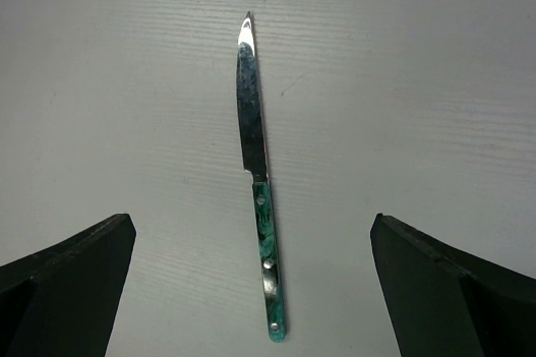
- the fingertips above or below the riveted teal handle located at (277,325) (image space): above
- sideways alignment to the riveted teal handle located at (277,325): 2 cm to the right
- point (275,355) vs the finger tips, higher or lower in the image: lower
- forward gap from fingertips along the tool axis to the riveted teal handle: 2 cm
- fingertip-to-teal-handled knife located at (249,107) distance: 15 cm
